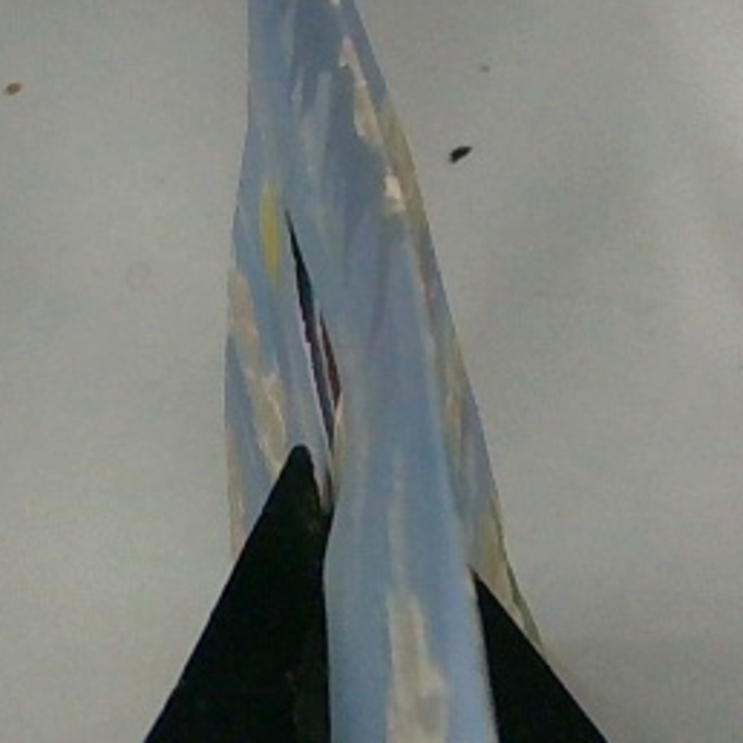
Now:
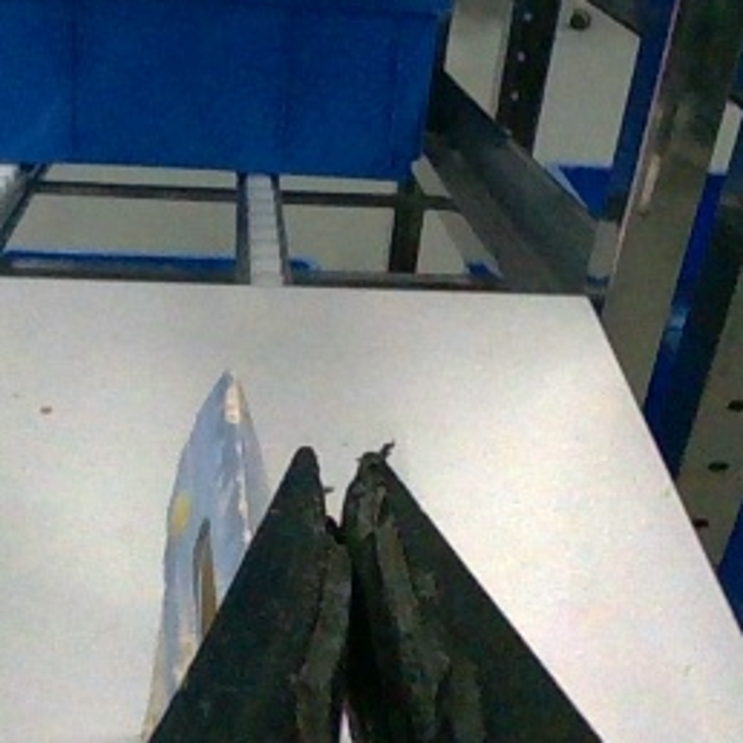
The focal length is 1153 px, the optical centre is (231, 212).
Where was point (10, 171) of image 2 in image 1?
out of view
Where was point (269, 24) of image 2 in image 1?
out of view
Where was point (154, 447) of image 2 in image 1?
[187, 124]
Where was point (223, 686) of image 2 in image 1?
on the gripper
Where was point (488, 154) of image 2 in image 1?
out of view
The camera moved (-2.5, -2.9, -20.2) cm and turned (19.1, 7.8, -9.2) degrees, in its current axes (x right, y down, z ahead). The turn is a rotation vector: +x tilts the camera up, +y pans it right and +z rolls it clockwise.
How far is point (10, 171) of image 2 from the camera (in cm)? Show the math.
Same point in image 1: out of view, so can't triangulate
Depth by eye ≈ 104.1 cm
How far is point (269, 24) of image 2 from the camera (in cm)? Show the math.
Same point in image 1: out of view, so can't triangulate
Depth by eye ≈ 100.4 cm
